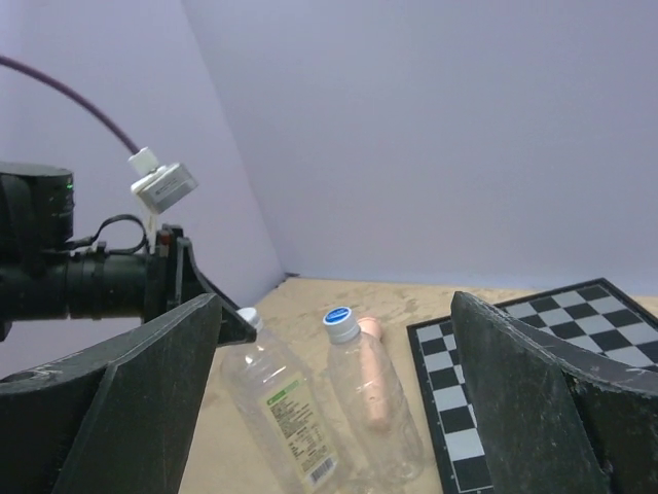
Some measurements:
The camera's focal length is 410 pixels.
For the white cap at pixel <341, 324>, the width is 29 millimeters.
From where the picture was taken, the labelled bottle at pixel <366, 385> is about 386 millimeters away.
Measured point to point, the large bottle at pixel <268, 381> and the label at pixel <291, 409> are 39 millimeters apart.
